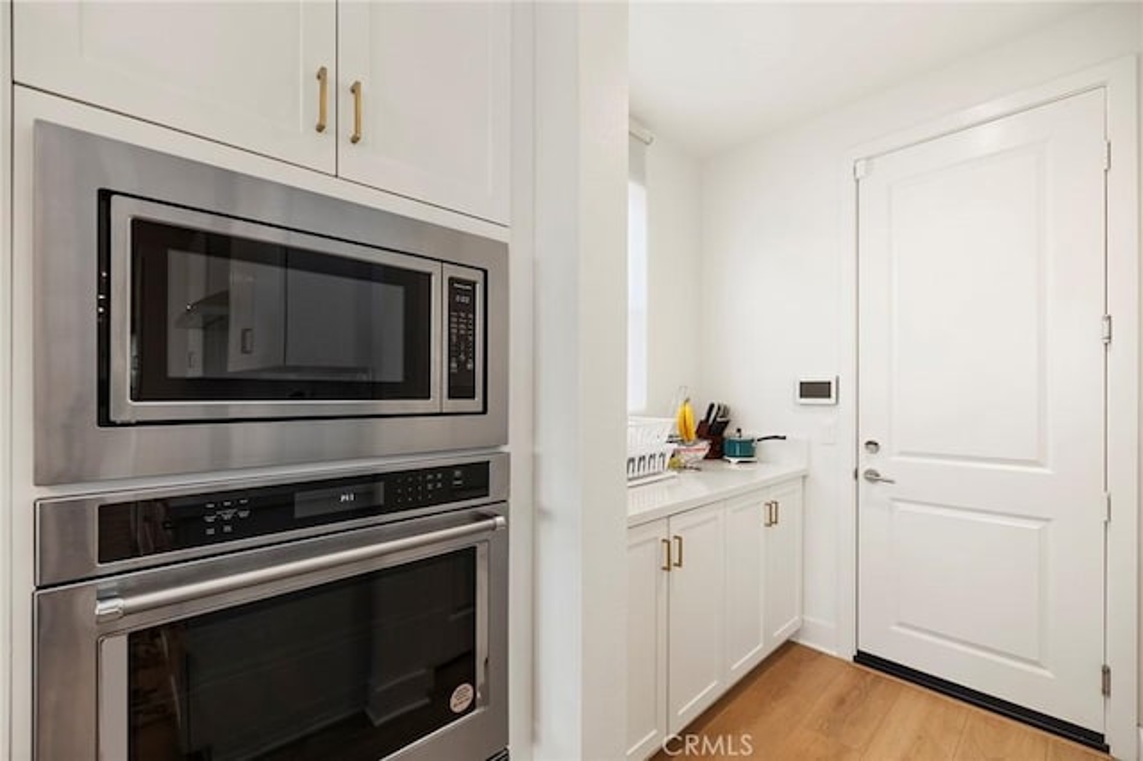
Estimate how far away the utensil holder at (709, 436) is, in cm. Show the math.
Edges: (707, 420), (707, 459)
Physical span: about 21.5 cm
Span in pixels = 459 - 420 = 39 px
Focal length: about 520 px
Distance = focal length * physical span / span in pixels = 520 * 21.5 / 39 = 286.7 cm
